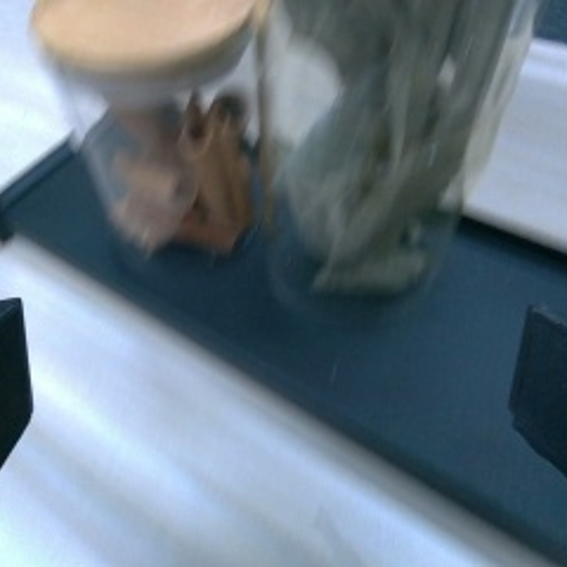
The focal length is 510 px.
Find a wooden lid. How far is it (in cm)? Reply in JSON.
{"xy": [109, 38], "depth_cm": 13.7}
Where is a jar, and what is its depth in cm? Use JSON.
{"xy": [393, 69], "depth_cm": 11.8}
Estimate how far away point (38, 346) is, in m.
0.206
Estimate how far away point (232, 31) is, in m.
0.135
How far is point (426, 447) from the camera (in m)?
0.151
